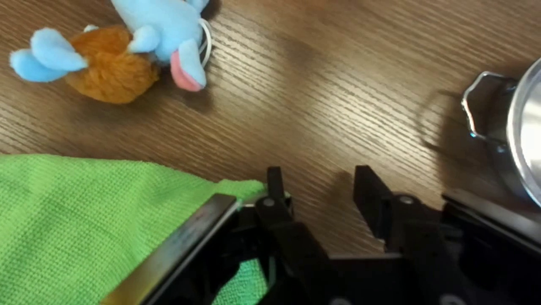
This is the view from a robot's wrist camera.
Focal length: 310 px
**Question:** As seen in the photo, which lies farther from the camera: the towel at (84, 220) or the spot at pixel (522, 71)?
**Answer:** the spot at pixel (522, 71)

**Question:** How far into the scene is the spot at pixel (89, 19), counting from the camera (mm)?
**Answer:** roughly 192 millimeters

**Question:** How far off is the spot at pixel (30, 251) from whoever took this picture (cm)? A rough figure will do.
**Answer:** roughly 15 centimeters

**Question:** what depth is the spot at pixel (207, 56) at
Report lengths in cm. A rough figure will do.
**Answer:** roughly 18 centimeters

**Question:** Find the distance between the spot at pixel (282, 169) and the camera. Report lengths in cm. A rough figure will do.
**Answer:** roughly 19 centimeters

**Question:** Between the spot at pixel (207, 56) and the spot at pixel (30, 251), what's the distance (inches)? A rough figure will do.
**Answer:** roughly 5 inches

